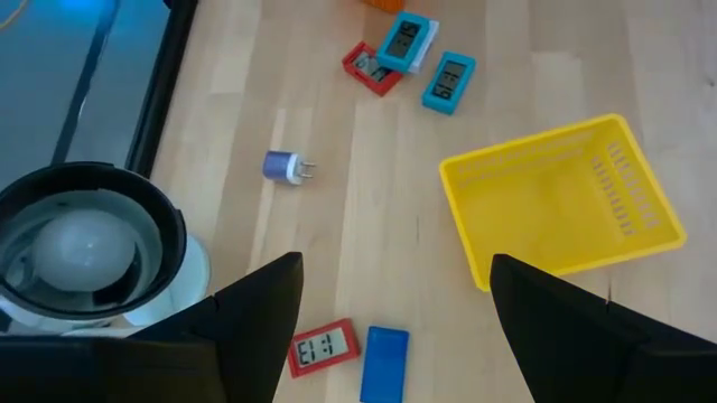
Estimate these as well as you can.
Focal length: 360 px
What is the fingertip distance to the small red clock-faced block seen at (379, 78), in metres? 0.329 metres
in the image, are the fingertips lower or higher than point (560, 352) higher
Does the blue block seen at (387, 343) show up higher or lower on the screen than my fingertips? lower
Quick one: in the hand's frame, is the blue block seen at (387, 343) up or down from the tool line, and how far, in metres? 0.162 metres down
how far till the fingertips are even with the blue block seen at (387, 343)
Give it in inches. 6.1 inches
